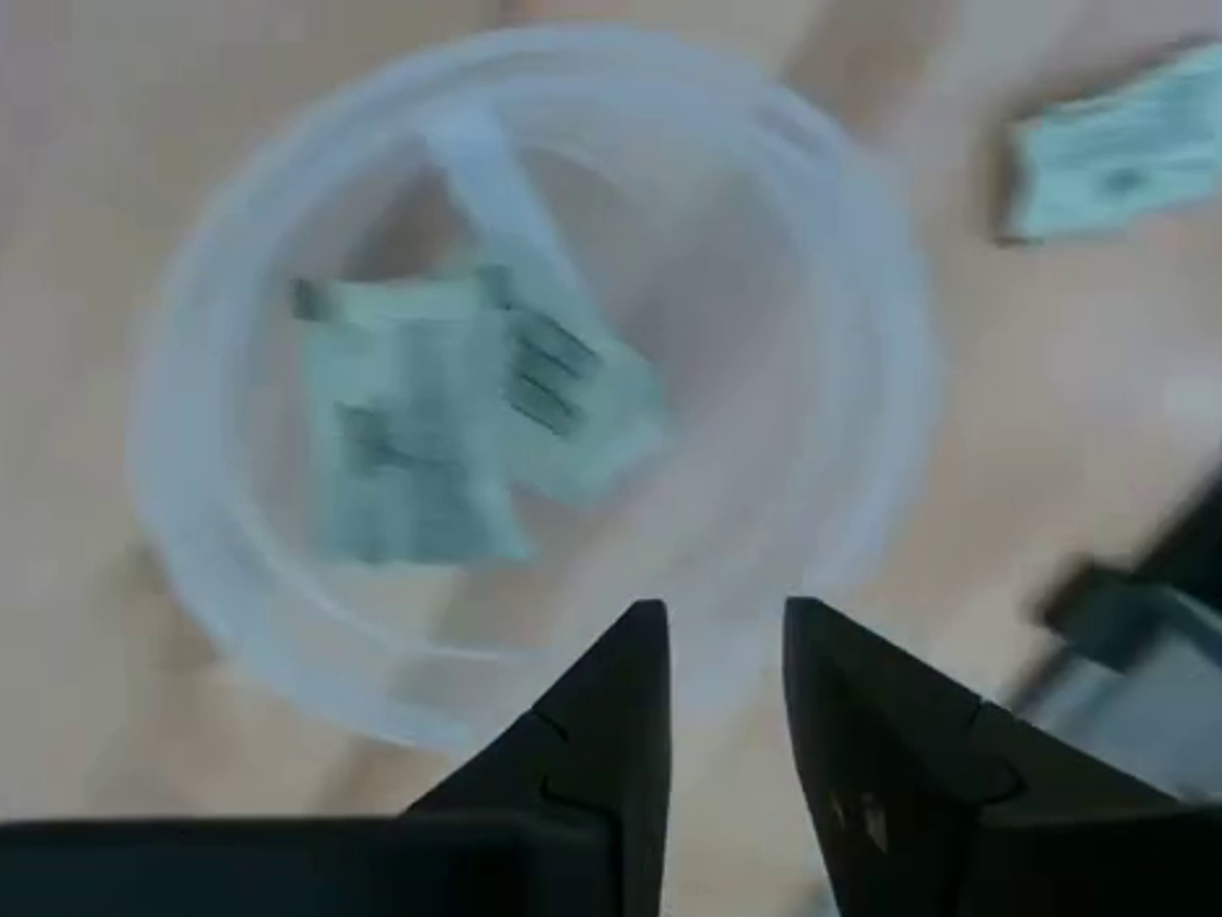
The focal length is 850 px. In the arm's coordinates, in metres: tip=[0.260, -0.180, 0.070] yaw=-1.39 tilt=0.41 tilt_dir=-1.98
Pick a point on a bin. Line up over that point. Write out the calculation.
Bin: pixel (246, 248)
Where the gripper would land: (587, 417)
Gap right in the picture ≈ -0.051 m
Gap up in the picture ≈ 0.035 m
Picture right, in the arm's axes = (cos(yaw), sin(yaw)) = (cos(-1.39), sin(-1.39)) = (0.180, -0.984)
Picture up, in the arm's axes = (-sin(yaw), cos(yaw)) = (0.984, 0.180)
Move = gap right * picture right + gap up * picture up = -0.051 * (0.180, -0.984) + 0.035 * (0.984, 0.180) = (0.025, 0.056) m
New position = tip + move = (0.260, -0.180) + (0.025, 0.056) = (0.285, -0.124) m
Distance to move = sqrt(0.025^2 + 0.056^2) = 0.061 m
Lined up before moving (within 0.02 m)? 0.061 >= 0.02, so no
